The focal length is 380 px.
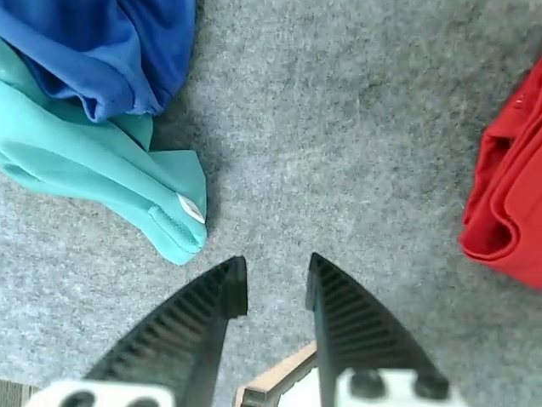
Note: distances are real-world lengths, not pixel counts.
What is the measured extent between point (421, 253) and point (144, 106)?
0.547 feet

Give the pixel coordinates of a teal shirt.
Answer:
(93, 178)

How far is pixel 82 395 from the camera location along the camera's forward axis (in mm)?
71

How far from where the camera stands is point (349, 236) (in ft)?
0.713

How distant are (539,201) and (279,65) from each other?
136 millimetres

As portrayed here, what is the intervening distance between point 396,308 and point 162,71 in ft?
0.606

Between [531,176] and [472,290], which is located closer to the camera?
[531,176]

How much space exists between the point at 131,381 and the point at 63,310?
0.189 meters

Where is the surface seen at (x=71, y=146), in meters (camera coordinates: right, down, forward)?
(-0.070, -0.020, 0.136)

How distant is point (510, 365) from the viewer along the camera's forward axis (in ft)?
0.795

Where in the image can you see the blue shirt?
(101, 42)

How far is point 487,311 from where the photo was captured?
0.231 meters

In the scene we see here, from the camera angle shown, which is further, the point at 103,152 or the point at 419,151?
the point at 419,151

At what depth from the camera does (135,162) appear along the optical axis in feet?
0.504

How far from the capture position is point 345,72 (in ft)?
0.631

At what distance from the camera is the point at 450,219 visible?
0.703ft

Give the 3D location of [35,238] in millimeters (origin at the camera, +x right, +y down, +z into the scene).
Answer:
(-137, 21, 223)

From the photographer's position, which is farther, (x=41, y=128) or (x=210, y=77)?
(x=210, y=77)

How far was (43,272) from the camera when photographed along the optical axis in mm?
229
